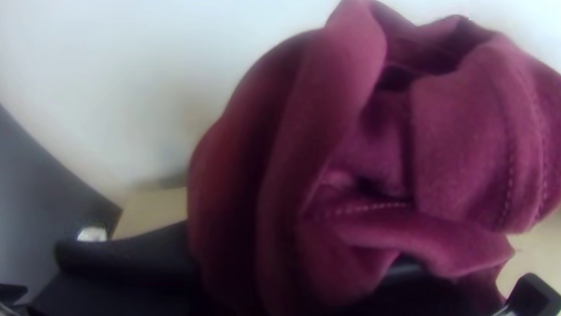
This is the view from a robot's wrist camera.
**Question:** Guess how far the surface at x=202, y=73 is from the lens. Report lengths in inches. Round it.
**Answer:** 18 inches

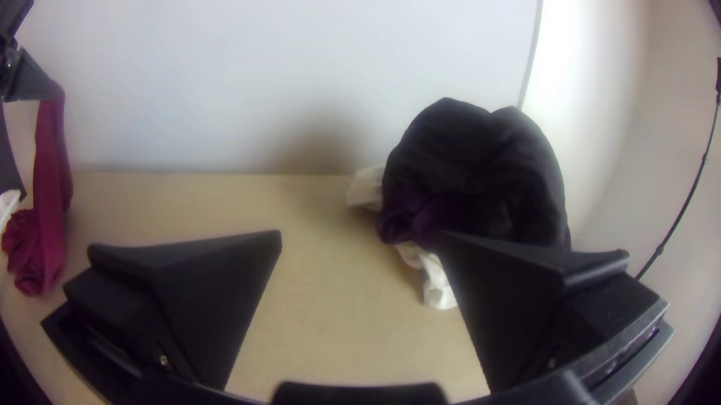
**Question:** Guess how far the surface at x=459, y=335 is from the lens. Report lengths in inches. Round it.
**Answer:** 10 inches

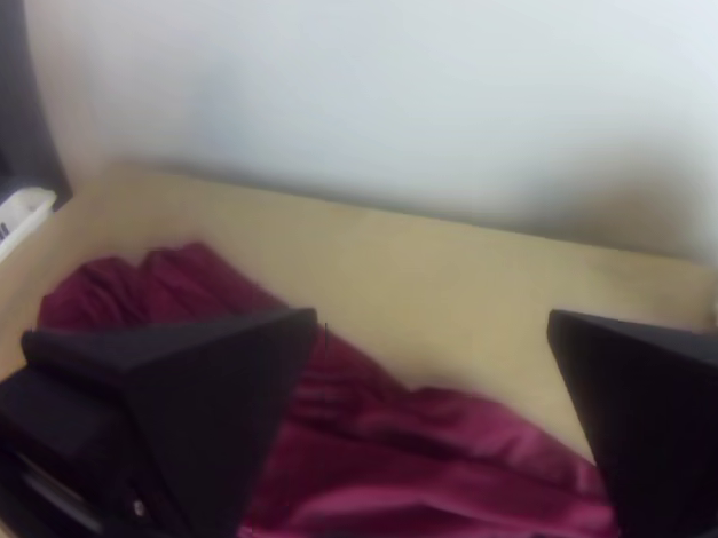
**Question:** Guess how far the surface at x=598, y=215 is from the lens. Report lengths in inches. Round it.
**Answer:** 19 inches

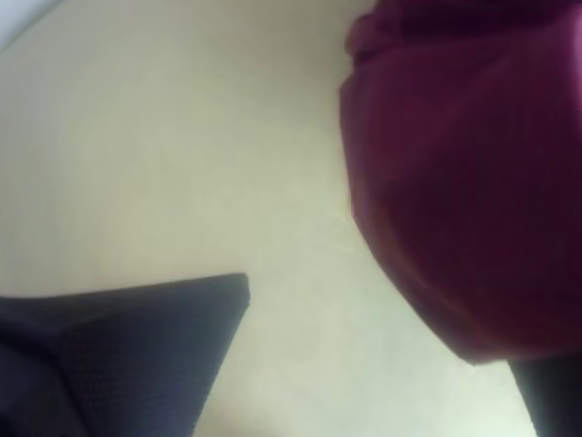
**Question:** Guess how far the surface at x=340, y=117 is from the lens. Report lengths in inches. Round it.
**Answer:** 11 inches

